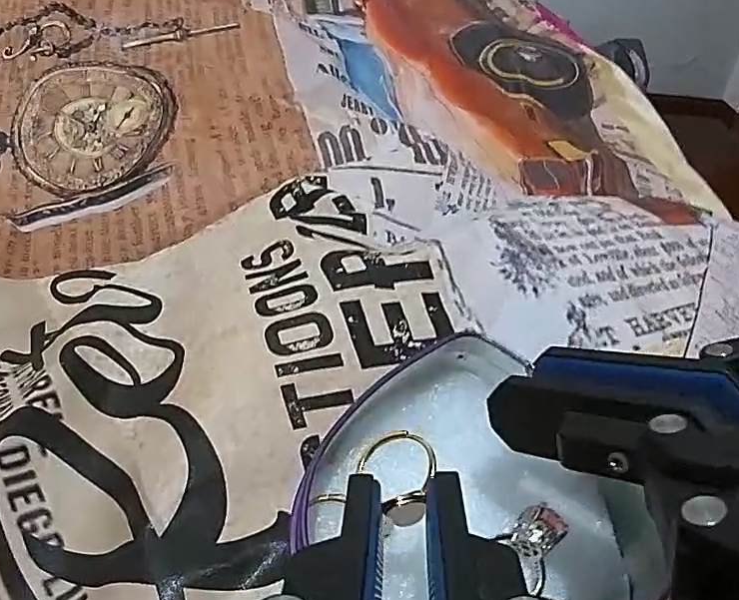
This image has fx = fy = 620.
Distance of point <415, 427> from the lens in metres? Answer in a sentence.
It's 0.164 m away.
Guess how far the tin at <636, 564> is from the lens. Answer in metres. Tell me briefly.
0.140 m or so.
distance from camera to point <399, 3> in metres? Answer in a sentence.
The depth is 0.631 m.
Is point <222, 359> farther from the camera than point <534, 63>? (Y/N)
N.
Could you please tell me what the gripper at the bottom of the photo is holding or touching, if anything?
The gripper's jaws are around a gold-coloured ring.
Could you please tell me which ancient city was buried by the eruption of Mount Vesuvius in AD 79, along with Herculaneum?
The city of Pompeii was buried by that eruption.
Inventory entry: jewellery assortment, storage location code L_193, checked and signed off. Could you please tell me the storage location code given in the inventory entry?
The storage location code is L_193.
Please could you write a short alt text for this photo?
A robot gripper reaches into a purple-rimmed container of rings on a cloth printed with newspaper text and a pocket watch.
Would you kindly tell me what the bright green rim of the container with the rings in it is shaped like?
The rim is purple, not green, and it looks curved with a pointed end.
